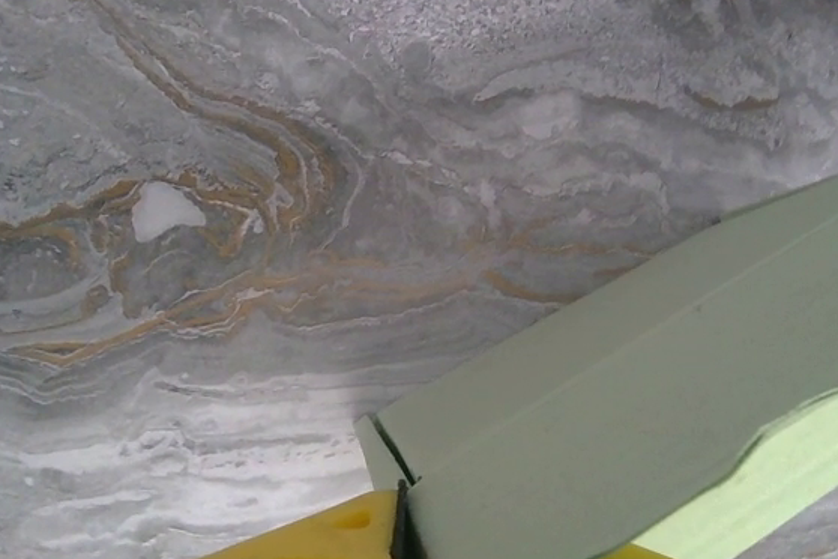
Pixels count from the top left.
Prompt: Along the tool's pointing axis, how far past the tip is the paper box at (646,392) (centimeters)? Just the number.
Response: 0.7

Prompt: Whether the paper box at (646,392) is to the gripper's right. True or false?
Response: True

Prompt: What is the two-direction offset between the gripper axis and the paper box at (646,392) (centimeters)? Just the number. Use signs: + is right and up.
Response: (3.2, 2.0)

